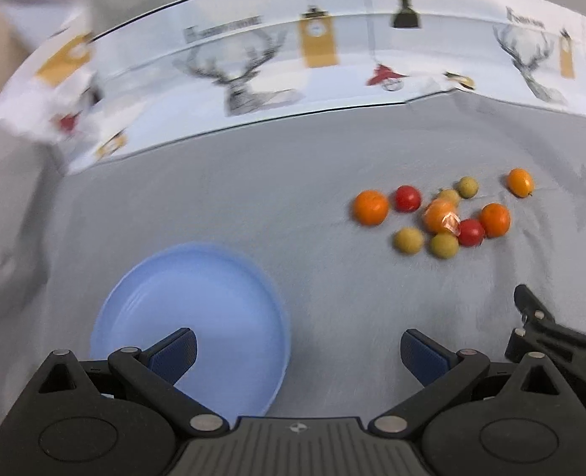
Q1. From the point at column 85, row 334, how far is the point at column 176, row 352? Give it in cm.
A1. 25.5

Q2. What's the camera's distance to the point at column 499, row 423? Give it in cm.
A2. 4.9

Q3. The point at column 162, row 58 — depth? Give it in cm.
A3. 45.4

